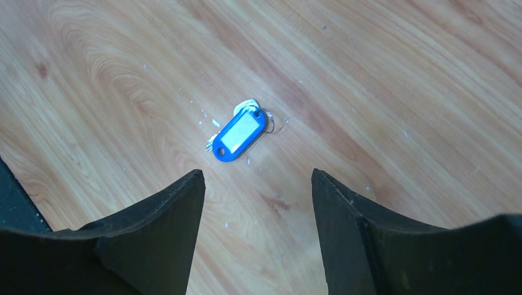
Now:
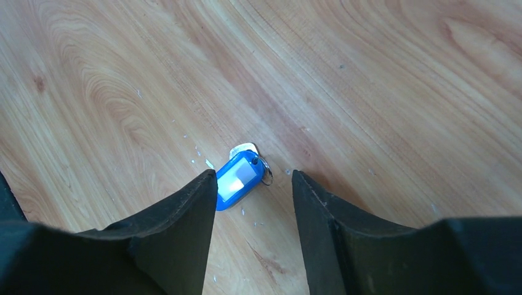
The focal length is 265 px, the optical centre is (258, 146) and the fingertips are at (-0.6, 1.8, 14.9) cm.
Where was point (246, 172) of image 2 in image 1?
[250, 125]
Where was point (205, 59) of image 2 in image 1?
[207, 31]
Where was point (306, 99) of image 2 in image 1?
[298, 57]
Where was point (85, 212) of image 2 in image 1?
[96, 185]
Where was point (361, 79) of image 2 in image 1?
[341, 36]
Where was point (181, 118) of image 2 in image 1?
[187, 86]
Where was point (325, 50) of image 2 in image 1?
[311, 15]
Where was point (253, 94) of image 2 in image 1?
[251, 58]
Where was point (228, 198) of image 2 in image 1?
[234, 150]
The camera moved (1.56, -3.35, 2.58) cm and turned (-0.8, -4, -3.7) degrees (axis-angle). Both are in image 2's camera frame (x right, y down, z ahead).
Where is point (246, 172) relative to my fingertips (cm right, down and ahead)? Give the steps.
In image 1: (250, 125)
Lens distortion: small
With the camera's turn undone = (250, 125) rotated by (0.8, 4, 3.7) degrees = (270, 121)
Disparity in y = 121 − 172 = -51 px
Pixels from centre = 121 − 146 = -25 px
Depth = (focal length × move down − pixels from centre × move ahead) / disparity = (265 × (-3.35) − (-25) × 2.58) / (-51) = (-887.75 − (-64.5)) / (-51) = -823.25 / (-51) = 16.1 cm
Right of the camera = (x − centre x) × depth / focal length = (246 − 258) × 16.1 / 265 = -0.7 cm
Down from the camera = (y − centre y) × depth / focal length = (172 − 146) × 16.1 / 265 = 1.6 cm
From the fingertips = (right, down, depth) − fingertips = (-0.7, 1.6, 16.1) − (-0.6, 1.8, 14.9) = (-0.1, -0.2, 1.2) cm
Would the fingertips close on that exact spot? maybe
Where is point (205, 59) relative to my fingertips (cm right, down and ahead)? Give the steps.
In image 1: (207, 31)
Lens distortion: small
With the camera's turn undone = (207, 31) rotated by (0.8, 4, 3.7) degrees = (233, 25)
Disparity in y = 25 − 59 = -34 px
Pixels from centre = 25 − 146 = -121 px
Depth = (focal length × move down − pixels from centre × move ahead) / disparity = (265 × (-3.35) − (-121) × 2.58) / (-34) = (-887.75 − (-312.18)) / (-34) = -575.57 / (-34) = 16.9 cm
Right of the camera = (x − centre x) × depth / focal length = (205 − 258) × 16.9 / 265 = -3.4 cm
Down from the camera = (y − centre y) × depth / focal length = (59 − 146) × 16.9 / 265 = -5.5 cm
From the fingertips = (right, down, depth) − fingertips = (-3.4, -5.5, 16.9) − (-0.6, 1.8, 14.9) = (-2.8, -7.3, 2.0) cm
Would the fingertips close on that exact spot? no
